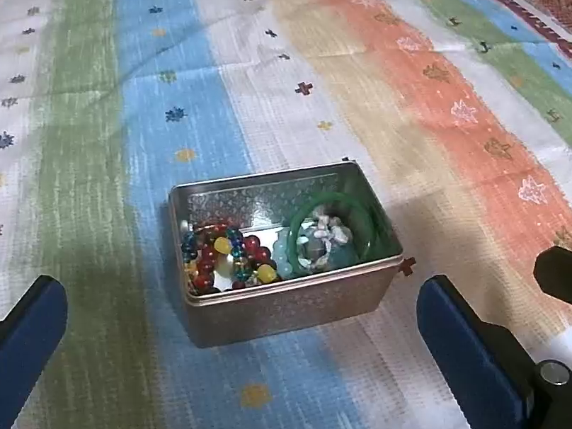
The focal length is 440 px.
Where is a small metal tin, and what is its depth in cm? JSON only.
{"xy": [259, 202], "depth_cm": 32.3}
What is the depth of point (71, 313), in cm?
28.1
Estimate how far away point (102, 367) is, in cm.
25.6
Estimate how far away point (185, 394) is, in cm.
24.6
